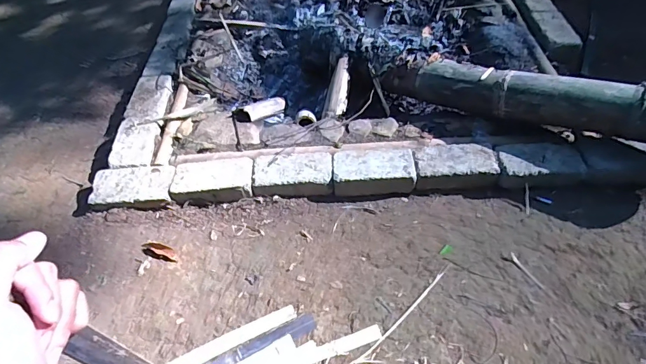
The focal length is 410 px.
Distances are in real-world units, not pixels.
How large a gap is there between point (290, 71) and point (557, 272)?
1.041m

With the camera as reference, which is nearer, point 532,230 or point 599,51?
point 532,230

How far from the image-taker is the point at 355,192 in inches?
41.39

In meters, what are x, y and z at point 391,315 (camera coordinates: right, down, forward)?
(0.146, 0.282, 0.867)

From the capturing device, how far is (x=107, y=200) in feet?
3.412

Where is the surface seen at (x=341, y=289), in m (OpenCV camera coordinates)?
(0.042, 0.242, 0.920)

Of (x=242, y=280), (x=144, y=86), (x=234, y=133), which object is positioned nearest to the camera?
(x=242, y=280)

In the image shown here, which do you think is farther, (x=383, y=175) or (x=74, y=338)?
(x=383, y=175)

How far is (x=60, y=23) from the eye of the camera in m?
1.853

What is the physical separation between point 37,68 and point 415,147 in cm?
152.5

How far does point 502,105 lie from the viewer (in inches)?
41.44

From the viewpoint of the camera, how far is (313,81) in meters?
1.382

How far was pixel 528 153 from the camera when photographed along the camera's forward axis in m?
1.041

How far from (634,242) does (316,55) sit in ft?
3.314

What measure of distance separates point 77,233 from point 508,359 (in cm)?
103.5

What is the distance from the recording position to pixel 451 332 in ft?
2.740

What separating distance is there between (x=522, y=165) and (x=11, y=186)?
55.26 inches

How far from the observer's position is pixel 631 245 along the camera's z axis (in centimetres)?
92.7

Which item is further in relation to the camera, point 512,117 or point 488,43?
point 488,43

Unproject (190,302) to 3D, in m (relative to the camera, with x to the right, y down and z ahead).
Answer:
(-0.298, 0.271, 0.919)

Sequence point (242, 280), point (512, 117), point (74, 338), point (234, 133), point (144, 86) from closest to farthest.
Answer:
point (74, 338), point (242, 280), point (512, 117), point (234, 133), point (144, 86)

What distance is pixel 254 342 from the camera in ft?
2.753

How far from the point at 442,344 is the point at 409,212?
0.327 meters
